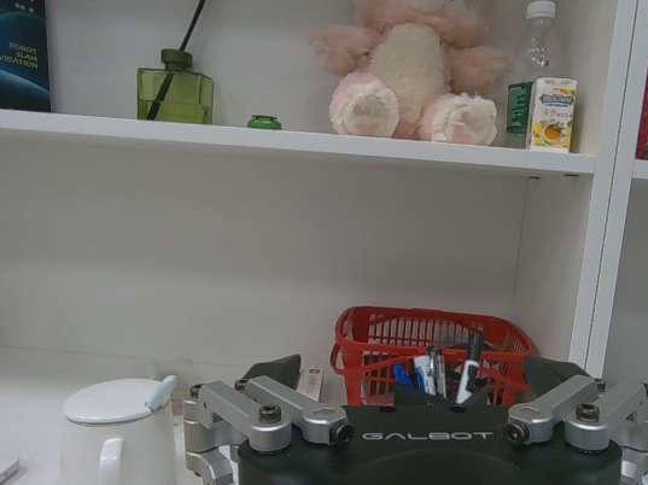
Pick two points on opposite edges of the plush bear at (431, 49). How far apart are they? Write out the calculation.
Physical span ~ 23.7 cm
Edge pixels: (314, 40), (506, 55)
Span in pixels = sqrt((506 - 314)**2 + (55 - 40)**2) = 193 px
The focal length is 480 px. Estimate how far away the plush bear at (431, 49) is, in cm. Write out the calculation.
Depth = focal length * physical span / span in pixels = 480 * 23.7 / 193 = 58.9 cm
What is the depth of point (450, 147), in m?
0.462
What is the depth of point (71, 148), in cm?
69.8
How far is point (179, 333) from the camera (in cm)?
73.9
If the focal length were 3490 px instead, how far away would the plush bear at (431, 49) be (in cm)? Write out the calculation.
Depth = focal length * physical span / span in pixels = 3490 * 23.7 / 193 = 428.6 cm
